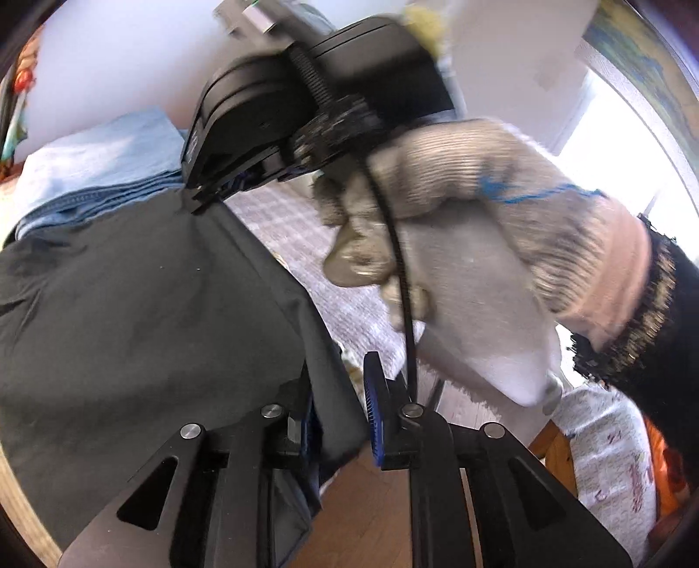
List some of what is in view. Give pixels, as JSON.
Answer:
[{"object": "pants", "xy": [153, 328]}]

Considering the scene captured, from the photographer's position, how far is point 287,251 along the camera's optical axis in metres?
0.33

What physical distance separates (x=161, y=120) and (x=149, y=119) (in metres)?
0.03

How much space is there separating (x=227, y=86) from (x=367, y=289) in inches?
12.26

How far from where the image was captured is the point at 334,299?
30.8 centimetres

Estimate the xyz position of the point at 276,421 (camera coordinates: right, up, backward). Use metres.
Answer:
(-0.021, -0.040, -0.073)

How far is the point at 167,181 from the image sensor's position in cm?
23.2

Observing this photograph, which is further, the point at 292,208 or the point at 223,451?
the point at 292,208

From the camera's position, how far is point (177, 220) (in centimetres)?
20.3

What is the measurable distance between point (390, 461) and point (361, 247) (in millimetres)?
69

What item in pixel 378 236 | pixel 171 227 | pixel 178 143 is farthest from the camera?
pixel 178 143

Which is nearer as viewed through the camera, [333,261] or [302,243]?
[333,261]

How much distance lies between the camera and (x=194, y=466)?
0.05m

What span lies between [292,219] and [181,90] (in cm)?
44.0

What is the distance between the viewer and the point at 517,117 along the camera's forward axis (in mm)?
869

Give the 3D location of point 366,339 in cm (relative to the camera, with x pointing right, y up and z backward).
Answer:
(2.4, -5.2, -28.8)

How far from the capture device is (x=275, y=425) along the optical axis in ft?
0.24

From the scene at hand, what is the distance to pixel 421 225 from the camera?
8.3cm
